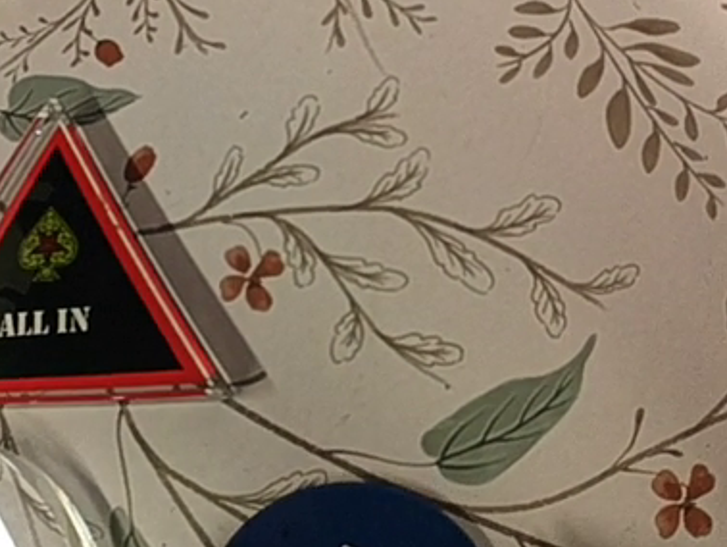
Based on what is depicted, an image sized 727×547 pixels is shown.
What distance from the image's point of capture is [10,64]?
13.1cm

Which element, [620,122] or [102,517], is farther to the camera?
[620,122]

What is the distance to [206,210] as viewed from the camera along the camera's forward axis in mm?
119

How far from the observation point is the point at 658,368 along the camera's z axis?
0.356 ft

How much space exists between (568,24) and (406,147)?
0.05 m

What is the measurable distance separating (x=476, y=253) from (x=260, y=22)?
6.7 centimetres

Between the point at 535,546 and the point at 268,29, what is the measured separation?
0.11 m

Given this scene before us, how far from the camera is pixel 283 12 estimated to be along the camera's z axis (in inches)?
5.21

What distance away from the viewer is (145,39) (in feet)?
0.43

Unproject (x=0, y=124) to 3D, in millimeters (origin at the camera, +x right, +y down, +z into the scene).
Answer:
(-79, -33, 126)

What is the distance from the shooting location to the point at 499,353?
0.11 meters

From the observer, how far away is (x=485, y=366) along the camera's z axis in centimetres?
10.9

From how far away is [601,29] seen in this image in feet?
0.43

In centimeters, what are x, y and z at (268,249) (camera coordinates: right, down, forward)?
(-1.7, -0.4, 11.6)

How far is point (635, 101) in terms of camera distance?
0.12 m

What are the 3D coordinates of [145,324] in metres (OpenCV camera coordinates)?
(-0.037, 0.009, 0.108)

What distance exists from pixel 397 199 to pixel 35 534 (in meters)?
0.09

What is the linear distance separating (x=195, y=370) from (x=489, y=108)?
0.242ft

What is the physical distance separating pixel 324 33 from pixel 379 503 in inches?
3.63
